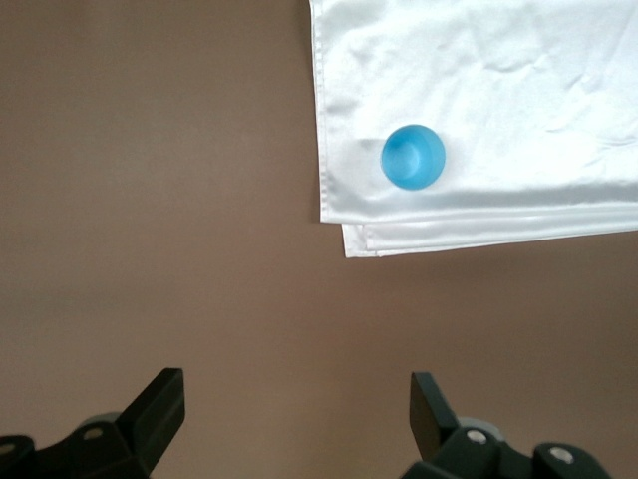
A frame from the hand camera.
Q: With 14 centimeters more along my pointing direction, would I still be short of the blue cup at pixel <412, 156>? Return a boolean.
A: True
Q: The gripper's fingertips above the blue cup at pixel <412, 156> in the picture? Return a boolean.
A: False
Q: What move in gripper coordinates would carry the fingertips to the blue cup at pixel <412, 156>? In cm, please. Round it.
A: right 12, then up 14, then forward 33
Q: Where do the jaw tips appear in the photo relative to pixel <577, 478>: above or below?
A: Above
